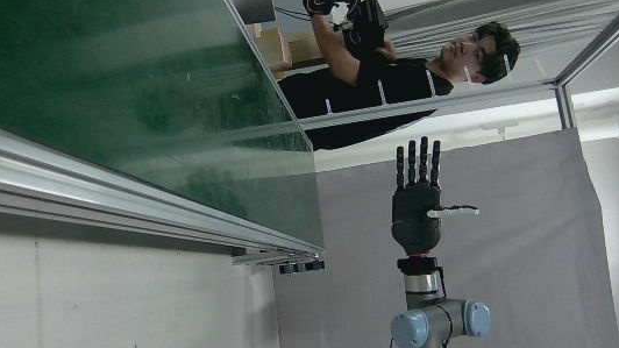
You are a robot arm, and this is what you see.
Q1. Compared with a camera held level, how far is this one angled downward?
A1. Around 6°

